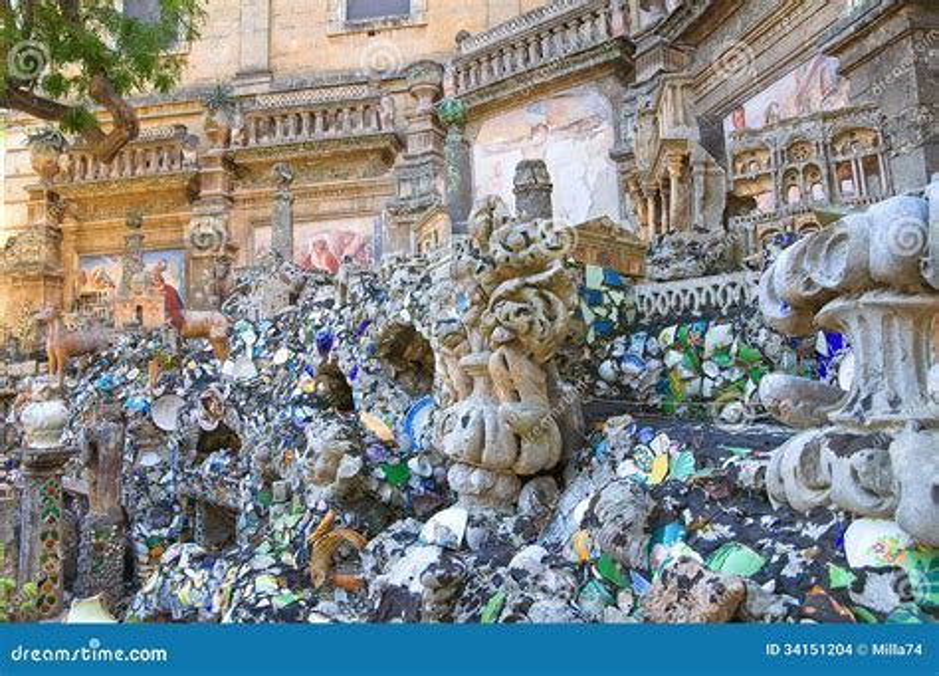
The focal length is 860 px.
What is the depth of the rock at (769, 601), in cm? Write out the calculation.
Edges: (741, 605), (795, 606)
Physical span ≈ 14.6 cm
Span in pixels = √((795 - 741)² + (606 - 605)²) = 54 px
Depth = focal length × physical span / span in pixels = 860 × 14.6 / 54 = 232.5 cm
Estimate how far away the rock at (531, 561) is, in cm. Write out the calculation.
Edges: (509, 568), (548, 553)
Physical span ≈ 16.3 cm
Span in pixels = √((548 - 509)² + (568 - 553)²) = 42 px
Depth = focal length × physical span / span in pixels = 860 × 16.3 / 42 = 333.8 cm
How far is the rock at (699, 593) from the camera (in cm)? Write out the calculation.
Edges: (642, 597), (746, 597)
Physical span ≈ 28.5 cm
Span in pixels = 746 - 642 = 104 px
Depth = focal length × physical span / span in pixels = 860 × 28.5 / 104 = 235.7 cm
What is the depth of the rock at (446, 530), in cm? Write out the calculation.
Edges: (420, 529), (466, 529)
Physical span ≈ 21.6 cm
Span in pixels = 466 - 420 = 46 px
Depth = focal length × physical span / span in pixels = 860 × 21.6 / 46 = 403.8 cm
